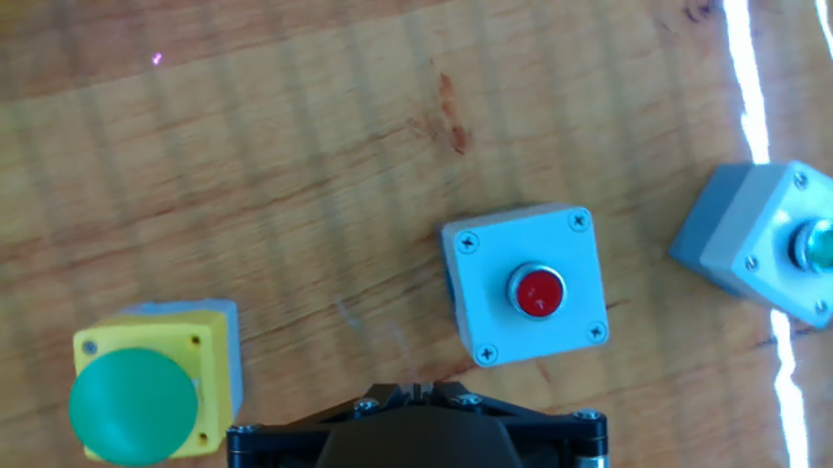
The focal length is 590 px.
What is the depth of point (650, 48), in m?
0.386
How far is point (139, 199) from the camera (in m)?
0.363
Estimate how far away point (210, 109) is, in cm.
36.1
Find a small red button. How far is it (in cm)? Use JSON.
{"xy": [539, 293], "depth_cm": 29.7}
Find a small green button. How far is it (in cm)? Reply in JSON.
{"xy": [134, 394], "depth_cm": 29.3}
